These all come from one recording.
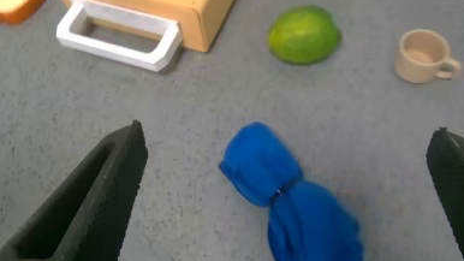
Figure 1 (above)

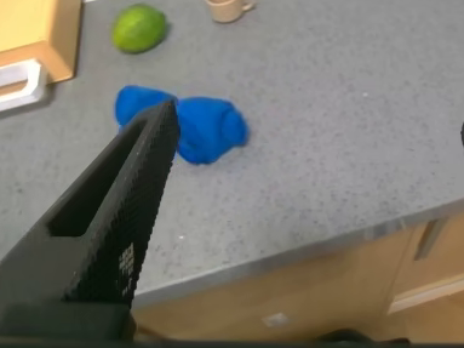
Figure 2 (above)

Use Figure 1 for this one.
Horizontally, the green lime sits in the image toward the right.
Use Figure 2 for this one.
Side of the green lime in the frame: left.
